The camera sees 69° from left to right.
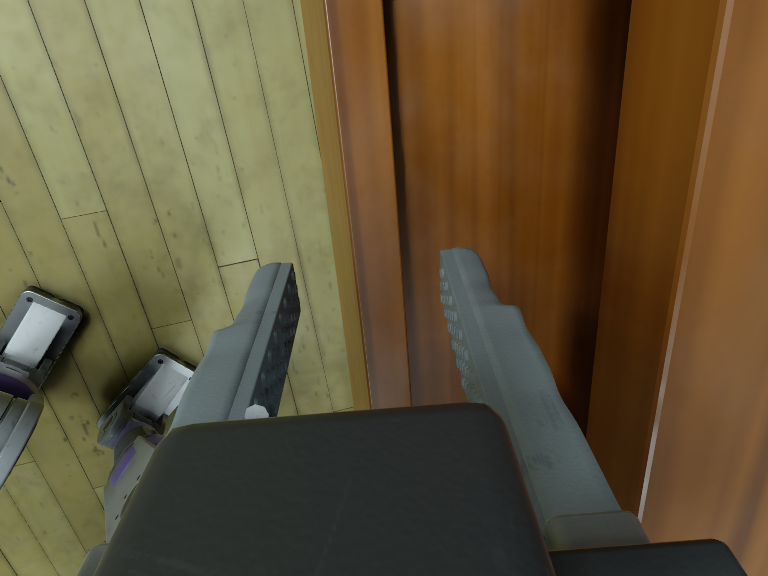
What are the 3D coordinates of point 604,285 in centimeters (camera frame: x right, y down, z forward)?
(5.0, -0.1, 12.7)

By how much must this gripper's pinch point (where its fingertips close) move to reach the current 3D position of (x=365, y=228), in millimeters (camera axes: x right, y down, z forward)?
(-1, -16, 6)

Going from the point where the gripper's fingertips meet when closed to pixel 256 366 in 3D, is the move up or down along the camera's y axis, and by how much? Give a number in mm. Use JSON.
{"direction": "down", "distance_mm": 19}

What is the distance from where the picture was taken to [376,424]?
48 millimetres

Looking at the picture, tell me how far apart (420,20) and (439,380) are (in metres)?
0.132

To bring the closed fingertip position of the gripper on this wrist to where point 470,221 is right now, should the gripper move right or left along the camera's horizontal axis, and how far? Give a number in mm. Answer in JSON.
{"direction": "right", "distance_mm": 35}

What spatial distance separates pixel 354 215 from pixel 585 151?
89 mm

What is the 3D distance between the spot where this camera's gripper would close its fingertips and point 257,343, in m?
0.052

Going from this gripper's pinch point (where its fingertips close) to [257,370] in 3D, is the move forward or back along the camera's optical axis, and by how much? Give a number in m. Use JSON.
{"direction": "back", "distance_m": 0.054}

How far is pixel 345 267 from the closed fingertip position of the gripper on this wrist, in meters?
0.037

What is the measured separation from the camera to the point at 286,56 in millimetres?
767

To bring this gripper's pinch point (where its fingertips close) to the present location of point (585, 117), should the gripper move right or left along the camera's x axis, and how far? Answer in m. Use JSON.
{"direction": "right", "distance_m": 0.074}

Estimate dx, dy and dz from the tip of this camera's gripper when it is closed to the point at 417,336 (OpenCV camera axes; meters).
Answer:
(0.017, 0.021, 0.047)

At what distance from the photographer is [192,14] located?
721 mm

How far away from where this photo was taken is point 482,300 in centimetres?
13.3

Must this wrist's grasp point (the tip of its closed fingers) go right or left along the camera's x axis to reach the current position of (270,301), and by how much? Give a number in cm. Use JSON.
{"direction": "left", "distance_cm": 2.4}

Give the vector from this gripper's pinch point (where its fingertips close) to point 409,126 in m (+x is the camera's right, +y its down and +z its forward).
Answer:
(0.013, -0.050, 0.012)

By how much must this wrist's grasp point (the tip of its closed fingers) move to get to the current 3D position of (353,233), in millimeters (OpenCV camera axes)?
(-5, -15, 6)

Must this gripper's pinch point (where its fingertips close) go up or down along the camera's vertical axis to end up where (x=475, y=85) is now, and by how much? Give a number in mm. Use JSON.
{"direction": "up", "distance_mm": 63}
